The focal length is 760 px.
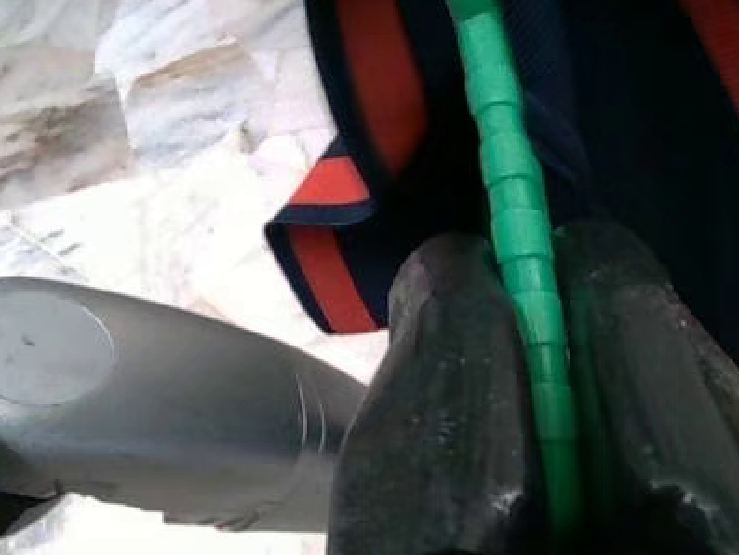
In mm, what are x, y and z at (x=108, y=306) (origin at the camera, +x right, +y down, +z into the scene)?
(-96, 11, 291)

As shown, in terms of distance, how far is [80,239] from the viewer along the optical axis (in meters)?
1.223

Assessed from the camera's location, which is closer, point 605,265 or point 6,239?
point 605,265

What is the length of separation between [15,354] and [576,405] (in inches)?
9.49

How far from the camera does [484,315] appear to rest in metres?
0.067

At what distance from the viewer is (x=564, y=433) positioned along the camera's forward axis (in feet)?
0.213

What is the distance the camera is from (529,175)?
0.083 m

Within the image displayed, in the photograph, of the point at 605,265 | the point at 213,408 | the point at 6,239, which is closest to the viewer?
the point at 605,265

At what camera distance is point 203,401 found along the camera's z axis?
0.295 metres

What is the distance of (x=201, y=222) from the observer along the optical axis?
1.176m

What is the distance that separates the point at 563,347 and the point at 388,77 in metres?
0.074

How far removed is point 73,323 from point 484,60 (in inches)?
8.87

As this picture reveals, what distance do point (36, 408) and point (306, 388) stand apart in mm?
112

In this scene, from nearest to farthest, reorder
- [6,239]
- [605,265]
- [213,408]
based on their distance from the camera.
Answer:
[605,265]
[213,408]
[6,239]

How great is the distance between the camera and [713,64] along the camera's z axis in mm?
95

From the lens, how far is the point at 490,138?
0.086 metres

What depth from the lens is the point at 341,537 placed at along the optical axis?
68 millimetres

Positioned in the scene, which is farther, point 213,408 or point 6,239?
point 6,239

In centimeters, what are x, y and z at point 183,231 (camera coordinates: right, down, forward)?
(-27.7, -6.8, 117.6)

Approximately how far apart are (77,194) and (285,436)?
3.581ft

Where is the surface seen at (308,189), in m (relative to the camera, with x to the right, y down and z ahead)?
(-0.012, -0.018, 0.161)

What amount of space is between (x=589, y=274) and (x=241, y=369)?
25.0cm
